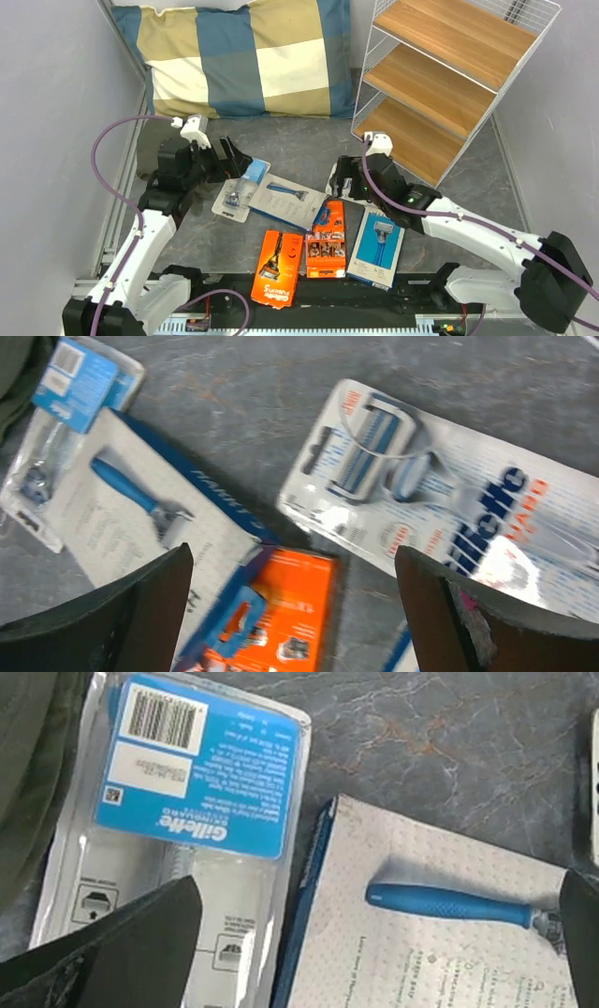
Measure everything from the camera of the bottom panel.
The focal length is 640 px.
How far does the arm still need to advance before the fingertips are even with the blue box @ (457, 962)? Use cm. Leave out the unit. 5.3
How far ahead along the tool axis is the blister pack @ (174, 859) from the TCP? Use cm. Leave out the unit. 8.0
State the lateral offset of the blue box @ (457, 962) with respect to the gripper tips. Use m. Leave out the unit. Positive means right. 0.036
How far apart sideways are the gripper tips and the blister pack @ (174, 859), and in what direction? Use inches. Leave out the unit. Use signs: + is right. -3.6
